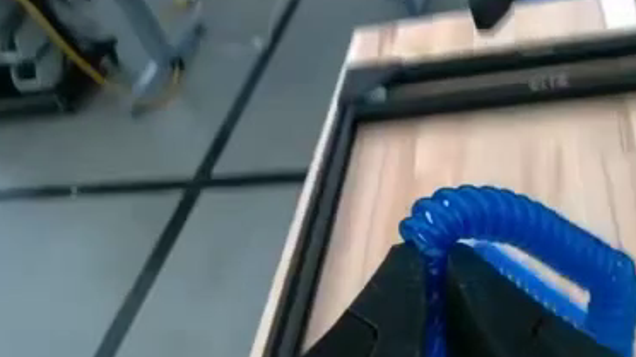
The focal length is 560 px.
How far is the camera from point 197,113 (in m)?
2.37

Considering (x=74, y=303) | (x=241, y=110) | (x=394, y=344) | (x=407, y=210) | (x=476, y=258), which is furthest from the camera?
(x=241, y=110)

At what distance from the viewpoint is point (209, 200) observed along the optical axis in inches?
76.22

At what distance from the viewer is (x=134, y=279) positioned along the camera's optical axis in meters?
1.79

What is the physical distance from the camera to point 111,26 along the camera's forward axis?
10.592ft

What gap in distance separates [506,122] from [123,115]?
7.645ft

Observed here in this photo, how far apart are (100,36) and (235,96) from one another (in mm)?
982

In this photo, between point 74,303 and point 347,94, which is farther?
point 74,303

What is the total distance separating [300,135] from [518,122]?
5.136 ft

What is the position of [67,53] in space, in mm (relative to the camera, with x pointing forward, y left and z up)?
(2638, 1121, 565)

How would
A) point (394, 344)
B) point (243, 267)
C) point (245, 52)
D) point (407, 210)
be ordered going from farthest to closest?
point (245, 52) → point (243, 267) → point (407, 210) → point (394, 344)

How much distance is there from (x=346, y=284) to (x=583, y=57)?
11.98 inches

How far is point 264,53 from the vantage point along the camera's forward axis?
2.55 metres

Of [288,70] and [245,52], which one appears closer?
[288,70]

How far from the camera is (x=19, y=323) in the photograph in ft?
6.01

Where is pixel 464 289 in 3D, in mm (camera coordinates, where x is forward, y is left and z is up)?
(81, -22, -17)

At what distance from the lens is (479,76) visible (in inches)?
20.84

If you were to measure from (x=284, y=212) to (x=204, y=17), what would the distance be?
1676 mm

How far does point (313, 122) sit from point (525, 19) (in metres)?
1.48

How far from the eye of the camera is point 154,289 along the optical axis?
1726mm

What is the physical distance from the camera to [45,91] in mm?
2634

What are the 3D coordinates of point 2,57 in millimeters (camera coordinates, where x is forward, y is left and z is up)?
(2498, 1325, 515)

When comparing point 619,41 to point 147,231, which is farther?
point 147,231
